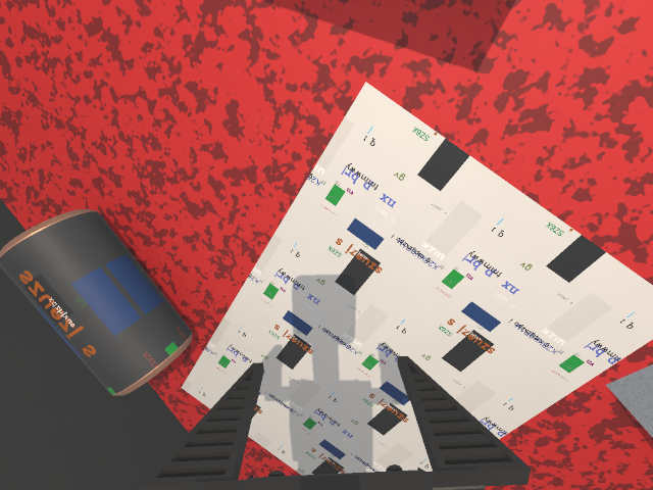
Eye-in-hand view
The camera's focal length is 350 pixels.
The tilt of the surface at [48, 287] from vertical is 69°.
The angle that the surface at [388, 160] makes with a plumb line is 90°.
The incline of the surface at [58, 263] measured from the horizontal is 45°.
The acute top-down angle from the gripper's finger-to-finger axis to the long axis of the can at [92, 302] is 58°.
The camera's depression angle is 63°.
